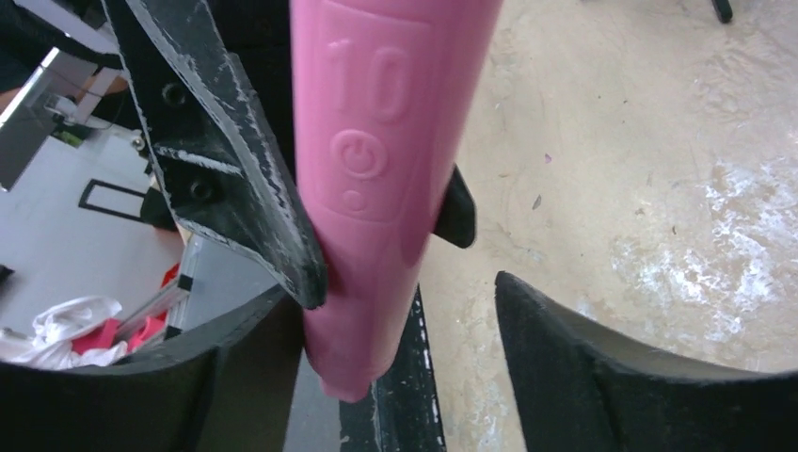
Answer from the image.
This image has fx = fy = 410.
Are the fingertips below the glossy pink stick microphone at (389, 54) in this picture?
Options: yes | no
yes

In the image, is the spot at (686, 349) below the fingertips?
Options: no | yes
yes

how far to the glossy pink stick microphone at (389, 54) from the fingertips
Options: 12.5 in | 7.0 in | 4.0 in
4.0 in

